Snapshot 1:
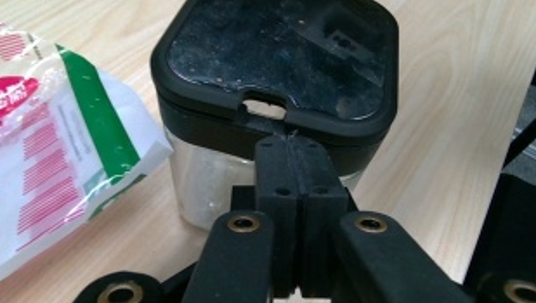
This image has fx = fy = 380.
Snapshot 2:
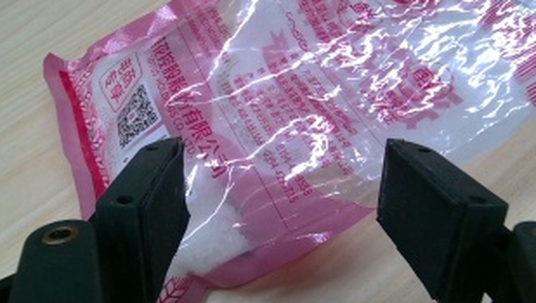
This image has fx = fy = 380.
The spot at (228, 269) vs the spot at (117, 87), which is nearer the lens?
spot at (228, 269)
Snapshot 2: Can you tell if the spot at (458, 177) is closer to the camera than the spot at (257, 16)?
yes
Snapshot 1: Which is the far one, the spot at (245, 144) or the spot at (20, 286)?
spot at (20, 286)
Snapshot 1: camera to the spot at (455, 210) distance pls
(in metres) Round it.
0.20
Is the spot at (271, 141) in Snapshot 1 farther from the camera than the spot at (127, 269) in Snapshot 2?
yes
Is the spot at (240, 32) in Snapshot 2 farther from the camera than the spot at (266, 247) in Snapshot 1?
yes
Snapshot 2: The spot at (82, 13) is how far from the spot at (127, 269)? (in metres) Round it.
0.23
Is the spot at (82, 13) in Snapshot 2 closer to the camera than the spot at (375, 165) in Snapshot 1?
no
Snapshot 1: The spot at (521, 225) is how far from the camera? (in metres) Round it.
0.27
